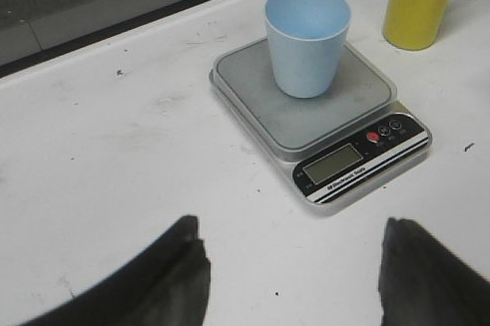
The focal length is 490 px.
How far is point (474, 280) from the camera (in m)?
0.087
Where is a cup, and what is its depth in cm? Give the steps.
Pixel: (307, 17)
Endpoints: (267, 41), (343, 41)
Span in the image = 343 - 267 = 76 px
Physical span ~ 6.5 cm
Depth = focal length * physical span / span in the image = 490 * 6.5 / 76 = 41.9 cm
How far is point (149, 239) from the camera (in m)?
0.411
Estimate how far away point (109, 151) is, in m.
0.467
